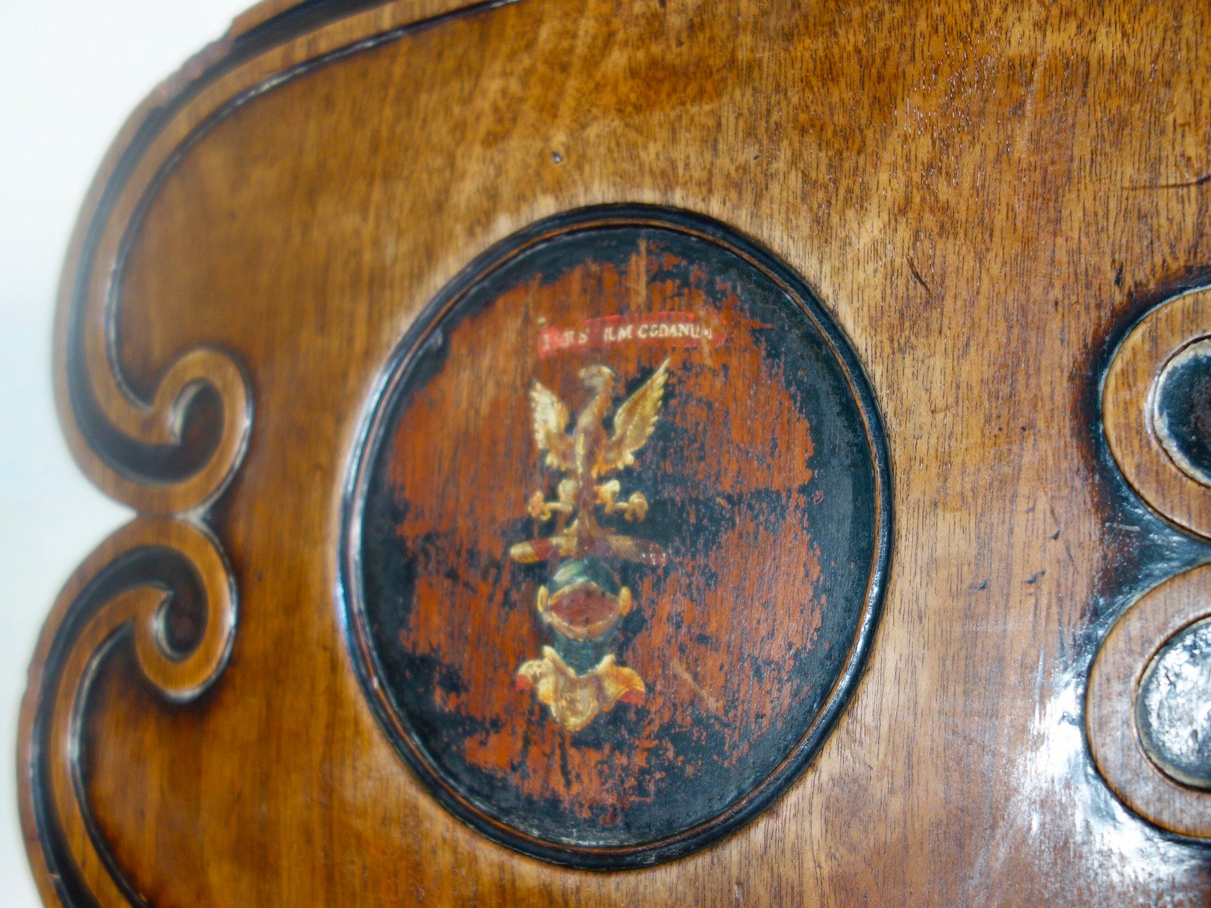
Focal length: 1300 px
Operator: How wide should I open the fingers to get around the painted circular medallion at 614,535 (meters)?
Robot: 0.09
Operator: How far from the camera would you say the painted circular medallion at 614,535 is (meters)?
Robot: 0.22
